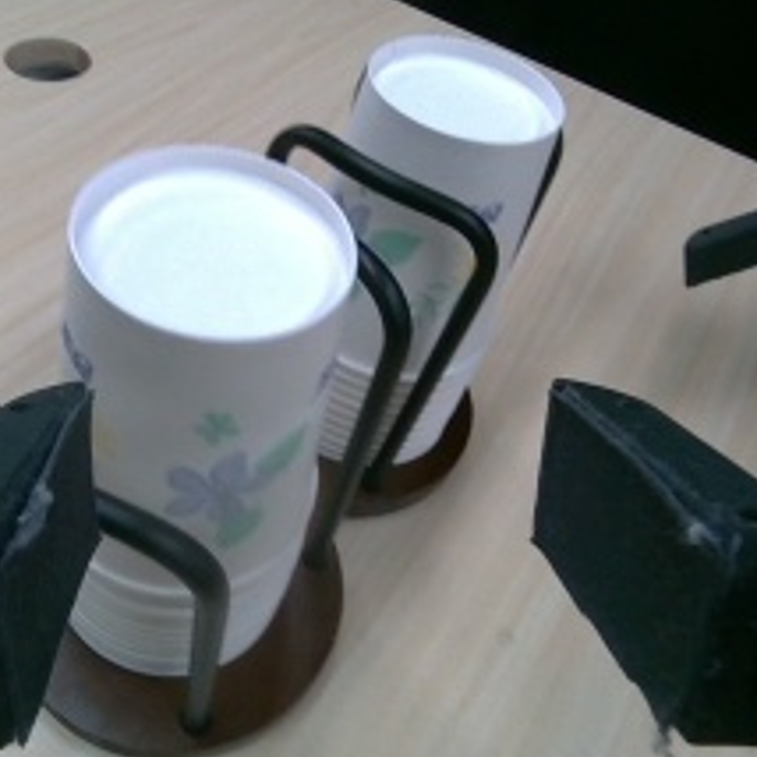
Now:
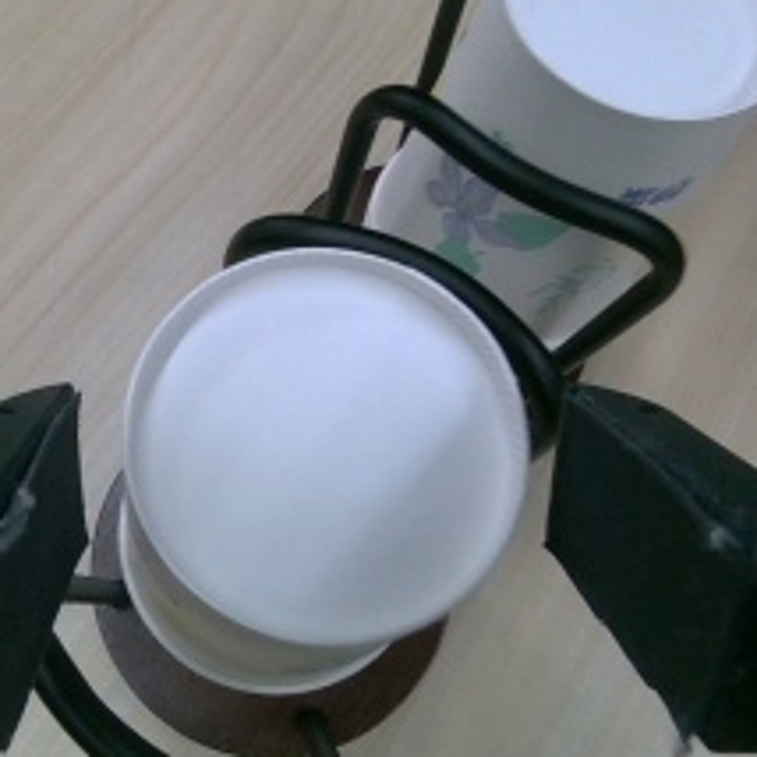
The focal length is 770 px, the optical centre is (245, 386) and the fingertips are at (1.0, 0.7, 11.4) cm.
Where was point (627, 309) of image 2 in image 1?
[466, 303]
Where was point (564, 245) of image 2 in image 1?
[420, 259]
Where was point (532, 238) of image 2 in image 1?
[397, 253]
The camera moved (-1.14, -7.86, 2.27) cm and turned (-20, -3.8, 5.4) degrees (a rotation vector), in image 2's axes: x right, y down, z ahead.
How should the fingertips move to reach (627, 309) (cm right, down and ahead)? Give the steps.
Same point in image 1: (466, 303)
Lens distortion: small
Corrected for the turn = (466, 303) rotated by (20, 3.8, -5.4) degrees = (528, -25)
Disparity in y = -25 - 309 = -334 px
Pixels from centre = -25 - 386 = -411 px
Depth = (focal length * move down - pixels from centre * move ahead) / disparity = (770 * (-7.86) - (-411) * 2.27) / (-334) = (-6052.2 - (-932.97)) / (-334) = -5119.23 / (-334) = 15.3 cm
Right of the camera = (x - centre x) * depth / focal length = (627 - 245) * 15.3 / 770 = 7.6 cm
Down from the camera = (y - centre y) * depth / focal length = (309 - 386) * 15.3 / 770 = -1.5 cm
From the fingertips = (right, down, depth) - fingertips = (7.6, -1.5, 15.3) - (1.0, 0.7, 11.4) = (6.6, -2.2, 3.9) cm
Between the fingers? no
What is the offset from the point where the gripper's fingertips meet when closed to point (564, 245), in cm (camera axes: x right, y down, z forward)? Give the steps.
Same point in image 1: (420, 259)
Lens distortion: small
Corrected for the turn = (420, 259) rotated by (20, 3.8, -5.4) degrees = (474, -75)
Disparity in y = -75 - 245 = -320 px
Pixels from centre = -75 - 386 = -461 px
Depth = (focal length * move down - pixels from centre * move ahead) / disparity = (770 * (-7.86) - (-461) * 2.27) / (-320) = (-6052.2 - (-1046.47)) / (-320) = -5005.73 / (-320) = 15.6 cm
Right of the camera = (x - centre x) * depth / focal length = (564 - 245) * 15.6 / 770 = 6.5 cm
Down from the camera = (y - centre y) * depth / focal length = (245 - 386) * 15.6 / 770 = -2.9 cm
From the fingertips = (right, down, depth) - fingertips = (6.5, -2.9, 15.6) - (1.0, 0.7, 11.4) = (5.5, -3.6, 4.2) cm
Between the fingers? no
